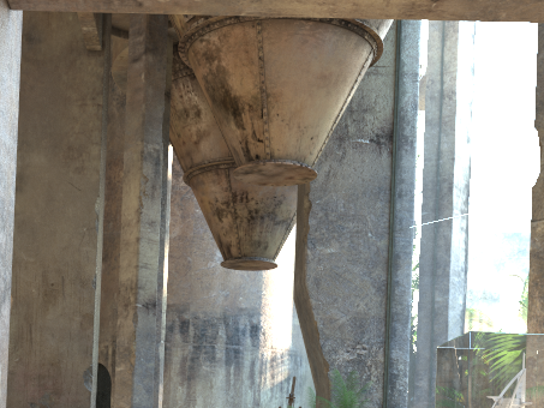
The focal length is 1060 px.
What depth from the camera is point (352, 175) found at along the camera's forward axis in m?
12.6

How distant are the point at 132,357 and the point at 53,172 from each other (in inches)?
105

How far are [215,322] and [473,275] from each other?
19.5 meters

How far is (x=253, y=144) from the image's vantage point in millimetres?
10476

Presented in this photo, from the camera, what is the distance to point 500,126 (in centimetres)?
1646

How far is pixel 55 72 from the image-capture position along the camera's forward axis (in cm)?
1315

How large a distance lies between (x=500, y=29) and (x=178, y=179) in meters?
5.87

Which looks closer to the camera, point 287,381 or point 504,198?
point 504,198

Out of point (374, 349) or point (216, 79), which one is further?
point (374, 349)

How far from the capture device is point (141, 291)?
11.7m

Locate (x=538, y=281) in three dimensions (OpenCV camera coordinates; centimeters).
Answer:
(249, 74, 1032)

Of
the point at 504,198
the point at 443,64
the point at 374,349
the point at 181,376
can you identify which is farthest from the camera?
the point at 443,64

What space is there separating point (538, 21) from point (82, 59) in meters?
7.79

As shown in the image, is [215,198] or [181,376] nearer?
[215,198]

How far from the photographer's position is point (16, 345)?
12337mm

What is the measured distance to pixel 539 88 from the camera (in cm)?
1081

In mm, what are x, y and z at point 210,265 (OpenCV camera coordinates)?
(-1089, 1084, 19298)

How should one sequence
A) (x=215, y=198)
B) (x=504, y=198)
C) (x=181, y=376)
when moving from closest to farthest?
(x=215, y=198), (x=504, y=198), (x=181, y=376)

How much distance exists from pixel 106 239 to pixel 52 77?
23.1 ft

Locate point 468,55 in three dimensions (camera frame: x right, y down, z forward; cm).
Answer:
(525, -383, 3103)

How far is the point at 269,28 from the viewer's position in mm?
10212

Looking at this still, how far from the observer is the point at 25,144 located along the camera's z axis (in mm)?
12921

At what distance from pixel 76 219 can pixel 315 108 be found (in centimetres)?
370
